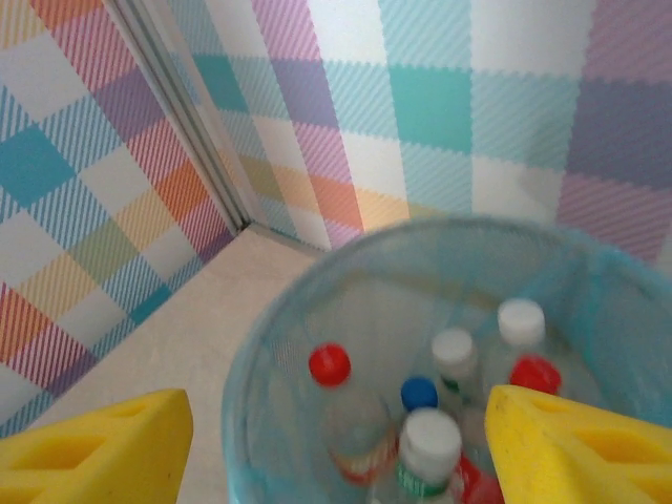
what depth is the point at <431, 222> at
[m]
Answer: Looks like 0.32 m.
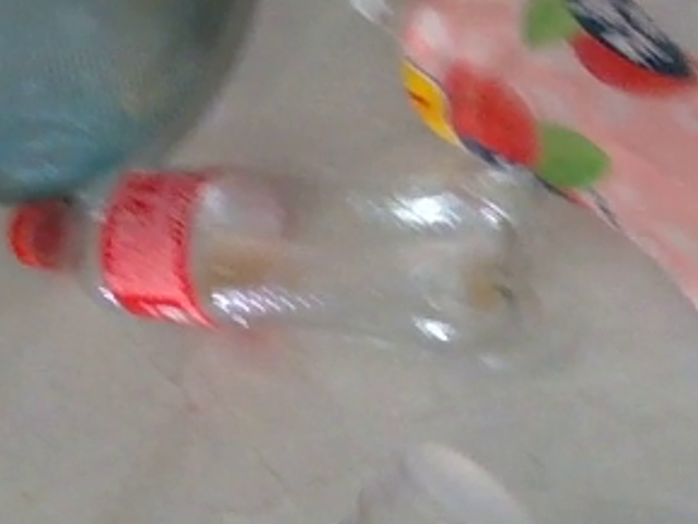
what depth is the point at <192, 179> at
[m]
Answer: Looks like 0.36 m.
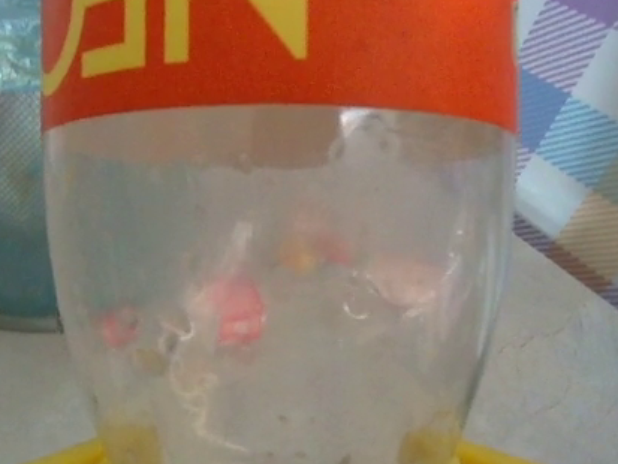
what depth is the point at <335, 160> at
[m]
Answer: Looks like 0.06 m.
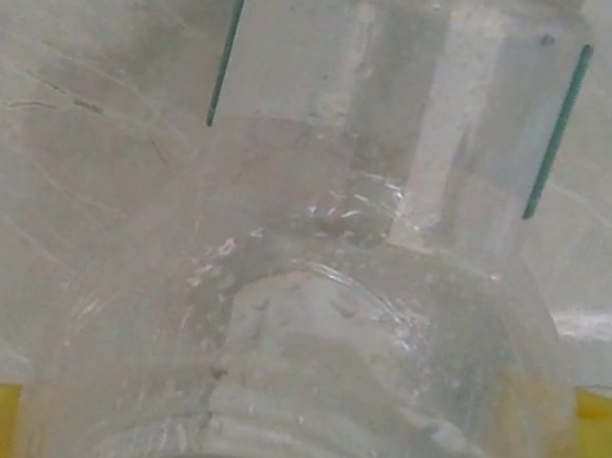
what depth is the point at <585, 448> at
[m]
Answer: Looks like 0.07 m.
